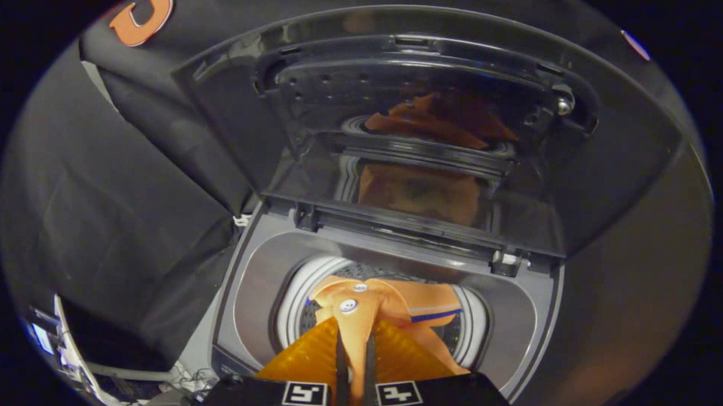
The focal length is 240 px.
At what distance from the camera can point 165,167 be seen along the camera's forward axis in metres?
0.648

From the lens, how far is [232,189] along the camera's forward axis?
86.1 centimetres

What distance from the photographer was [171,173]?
26.60 inches

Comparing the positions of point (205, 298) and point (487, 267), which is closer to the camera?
point (487, 267)

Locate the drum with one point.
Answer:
(291, 308)

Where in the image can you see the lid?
(396, 135)

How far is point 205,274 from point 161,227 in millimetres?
408

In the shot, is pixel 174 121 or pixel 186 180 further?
pixel 186 180

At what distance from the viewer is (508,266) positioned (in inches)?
7.04

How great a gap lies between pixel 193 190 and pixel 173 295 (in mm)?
681

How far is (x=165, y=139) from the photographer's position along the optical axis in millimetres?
605

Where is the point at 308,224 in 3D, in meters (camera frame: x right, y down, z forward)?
(-0.052, 0.024, 0.234)

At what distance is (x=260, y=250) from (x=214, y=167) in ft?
2.250

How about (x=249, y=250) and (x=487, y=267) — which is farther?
(x=249, y=250)

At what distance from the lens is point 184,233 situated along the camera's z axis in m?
0.832

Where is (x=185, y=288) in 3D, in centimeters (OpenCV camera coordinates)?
(-91.5, 48.5, 92.7)

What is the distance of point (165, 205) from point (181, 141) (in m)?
0.305

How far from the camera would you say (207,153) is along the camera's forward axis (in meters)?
0.682

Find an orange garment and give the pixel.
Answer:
(389, 304)

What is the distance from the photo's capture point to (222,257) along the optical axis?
1.048m

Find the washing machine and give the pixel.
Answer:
(261, 301)
